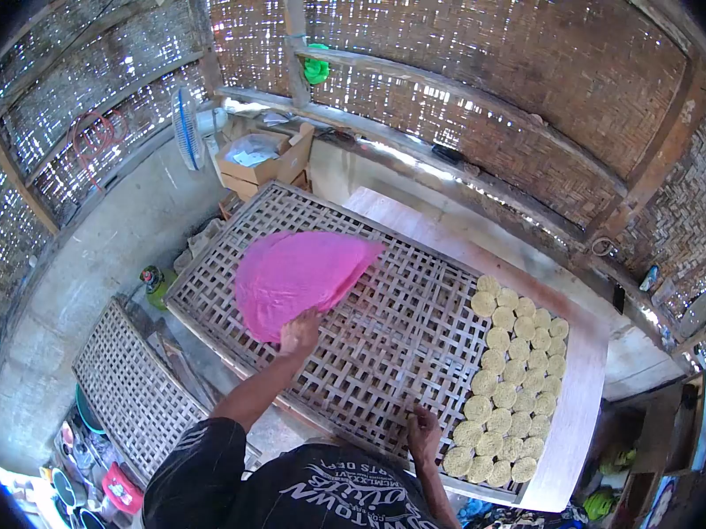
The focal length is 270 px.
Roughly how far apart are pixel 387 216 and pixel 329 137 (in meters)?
0.441

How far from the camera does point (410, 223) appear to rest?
89.7 centimetres

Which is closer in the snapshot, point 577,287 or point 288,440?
point 577,287

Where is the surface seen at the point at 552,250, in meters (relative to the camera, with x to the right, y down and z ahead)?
(0.748, -0.050, 0.812)

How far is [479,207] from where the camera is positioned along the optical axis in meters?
0.922

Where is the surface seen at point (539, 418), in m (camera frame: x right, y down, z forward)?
(0.507, 0.424, 0.517)

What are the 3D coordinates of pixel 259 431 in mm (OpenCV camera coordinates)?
(-459, 820, 1091)

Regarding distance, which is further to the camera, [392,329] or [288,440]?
[288,440]

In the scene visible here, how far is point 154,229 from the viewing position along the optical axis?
120.0 cm

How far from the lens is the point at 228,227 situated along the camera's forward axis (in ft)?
2.688

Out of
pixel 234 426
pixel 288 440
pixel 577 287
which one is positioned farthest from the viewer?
pixel 288 440

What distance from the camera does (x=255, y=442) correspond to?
1045 millimetres

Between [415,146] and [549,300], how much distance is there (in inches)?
28.80

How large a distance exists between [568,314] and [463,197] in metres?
0.587

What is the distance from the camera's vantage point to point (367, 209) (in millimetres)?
922

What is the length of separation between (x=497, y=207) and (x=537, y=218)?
0.165 m

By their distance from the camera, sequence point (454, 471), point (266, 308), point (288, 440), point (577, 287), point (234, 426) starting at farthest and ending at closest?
point (288, 440) > point (577, 287) > point (266, 308) > point (454, 471) > point (234, 426)

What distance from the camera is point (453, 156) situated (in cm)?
87.5

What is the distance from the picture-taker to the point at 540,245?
826mm

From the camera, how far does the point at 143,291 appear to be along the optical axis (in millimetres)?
1219

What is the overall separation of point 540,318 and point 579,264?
0.356 metres

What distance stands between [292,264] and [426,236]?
0.433m
